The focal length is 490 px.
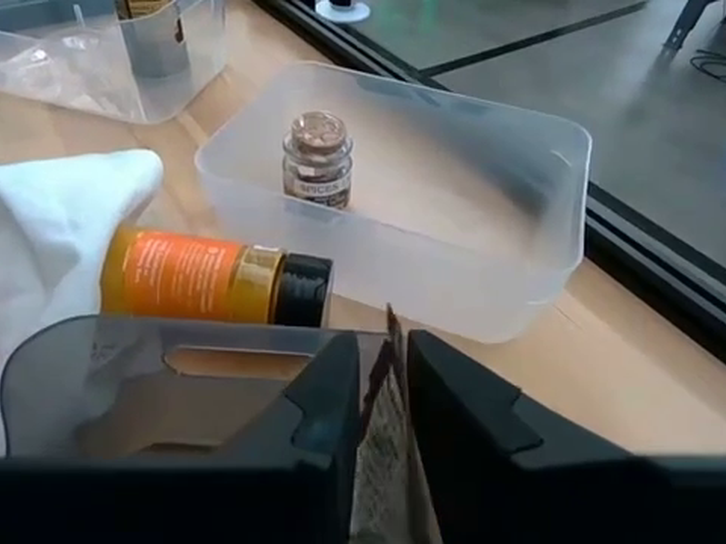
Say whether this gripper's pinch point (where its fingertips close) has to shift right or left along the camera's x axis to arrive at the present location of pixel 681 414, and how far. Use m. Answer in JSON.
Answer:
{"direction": "right", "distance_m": 0.151}

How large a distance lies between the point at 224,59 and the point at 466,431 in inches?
17.91

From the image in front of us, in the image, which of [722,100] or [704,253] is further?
[722,100]

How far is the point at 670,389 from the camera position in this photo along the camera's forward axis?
25.6 cm

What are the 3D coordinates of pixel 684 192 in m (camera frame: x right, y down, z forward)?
(1.164, -0.289, 1.843)

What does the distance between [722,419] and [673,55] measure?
10.159 feet

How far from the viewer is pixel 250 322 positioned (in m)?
0.224

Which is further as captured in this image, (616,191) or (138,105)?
(616,191)

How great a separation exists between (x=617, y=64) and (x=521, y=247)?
2768mm

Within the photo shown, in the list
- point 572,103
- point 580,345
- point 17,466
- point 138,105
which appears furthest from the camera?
point 572,103

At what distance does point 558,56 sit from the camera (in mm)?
2589

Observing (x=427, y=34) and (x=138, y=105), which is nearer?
(x=138, y=105)

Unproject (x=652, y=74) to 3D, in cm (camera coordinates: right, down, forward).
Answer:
(143.8, -98.4, 251.5)

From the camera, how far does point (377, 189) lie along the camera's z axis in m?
0.339

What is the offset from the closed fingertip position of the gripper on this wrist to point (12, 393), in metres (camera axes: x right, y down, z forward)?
(-0.114, 0.020, 0.037)

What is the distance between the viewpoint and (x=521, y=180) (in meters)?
0.316

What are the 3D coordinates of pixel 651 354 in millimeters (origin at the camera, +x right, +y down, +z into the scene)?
(153, 44, 269)

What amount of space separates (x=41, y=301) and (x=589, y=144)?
27.7cm

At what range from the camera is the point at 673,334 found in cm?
27.9

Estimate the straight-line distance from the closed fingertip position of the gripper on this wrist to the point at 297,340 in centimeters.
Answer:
6.3

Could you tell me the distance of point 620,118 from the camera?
86.08 inches

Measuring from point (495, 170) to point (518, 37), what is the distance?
9.451 feet

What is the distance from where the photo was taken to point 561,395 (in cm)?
24.8

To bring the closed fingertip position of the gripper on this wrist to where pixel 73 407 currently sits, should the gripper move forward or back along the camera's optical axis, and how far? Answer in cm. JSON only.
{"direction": "forward", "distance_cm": 5.7}

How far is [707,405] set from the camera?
0.825 feet

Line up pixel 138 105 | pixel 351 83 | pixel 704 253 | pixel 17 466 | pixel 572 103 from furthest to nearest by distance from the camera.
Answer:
1. pixel 572 103
2. pixel 704 253
3. pixel 138 105
4. pixel 351 83
5. pixel 17 466

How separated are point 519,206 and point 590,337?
9.7cm
